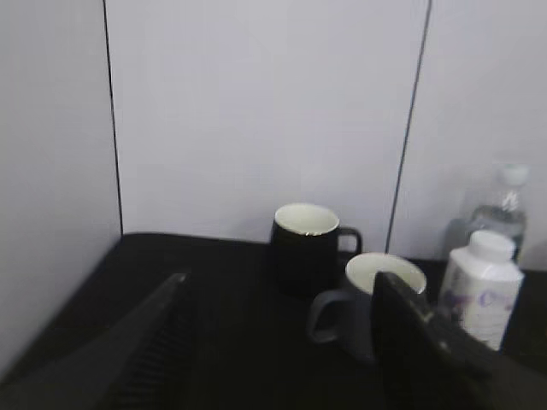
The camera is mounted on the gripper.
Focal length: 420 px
What distance is the surface at 535,63 from the camera at in cm? Digits only.
52.1
What distance is the surface at 453,126 from the camera at in cm? Digits only.
55.1
What distance is the surface at 338,281 from the camera at in cm? Digits only.
53.6
What distance is the surface at 53,378 from the camera at in cm? Digits only.
6.5
What distance is the surface at 297,143 from the camera at in cm? Digits only.
57.2
What distance is the surface at 542,228 from the camera at in cm? Digits only.
59.3
Quick one: depth of the surface at 209,177 in cm? Digits only.
59.8
What is the distance between the surface at 338,281 and the surface at 297,143, measured point to point in cm? Digits only.
19.1
